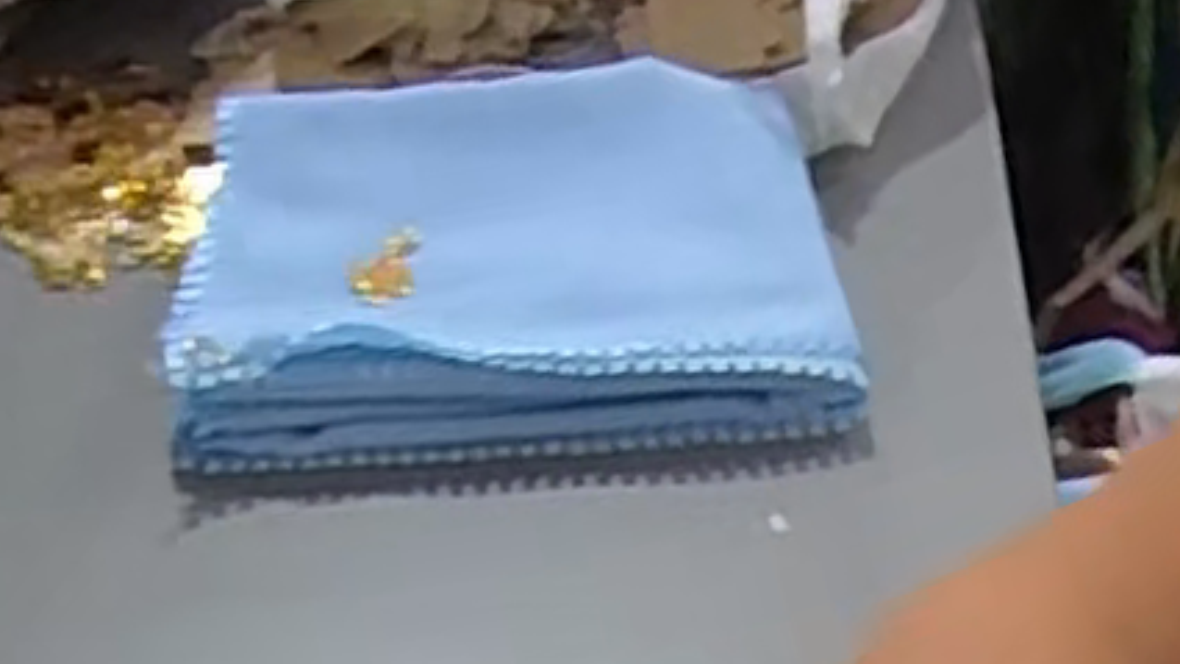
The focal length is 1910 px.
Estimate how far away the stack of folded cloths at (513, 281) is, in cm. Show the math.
Edge pixels: (159, 339), (841, 276)
True size ≈ 20.6 cm
Size in the image = √((841 - 159)² + (339 - 276)²) = 685 px
Depth = focal length × true size / size in the image = 1910 × 20.6 / 685 = 57.4 cm
